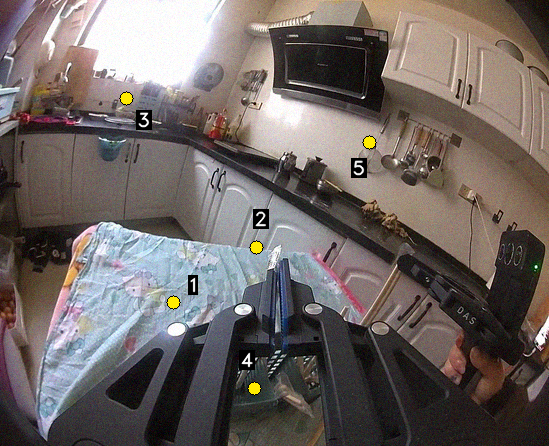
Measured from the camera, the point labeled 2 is 105.3 centimeters away.
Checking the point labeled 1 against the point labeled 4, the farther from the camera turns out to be the point labeled 1.
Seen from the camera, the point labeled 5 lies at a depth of 117.9 centimeters.
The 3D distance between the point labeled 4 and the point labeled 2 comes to 83.3 centimeters.
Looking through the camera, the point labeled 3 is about 119.4 centimeters away.
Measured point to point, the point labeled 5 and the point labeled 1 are 131.6 centimeters apart.
